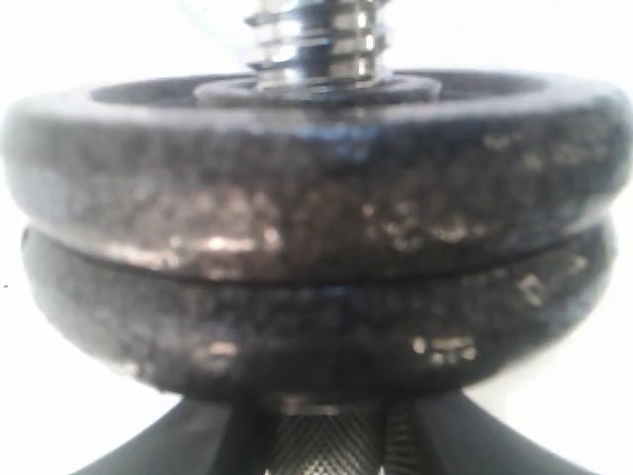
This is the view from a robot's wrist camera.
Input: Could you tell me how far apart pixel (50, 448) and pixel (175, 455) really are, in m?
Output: around 0.136 metres
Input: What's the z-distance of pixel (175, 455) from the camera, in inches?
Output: around 2.5 inches
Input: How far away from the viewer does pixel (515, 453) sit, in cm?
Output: around 6.2 centimetres
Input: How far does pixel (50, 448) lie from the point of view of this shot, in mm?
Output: around 168 millimetres
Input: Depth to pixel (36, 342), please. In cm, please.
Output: around 16.8 centimetres
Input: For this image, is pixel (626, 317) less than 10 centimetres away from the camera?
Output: nope
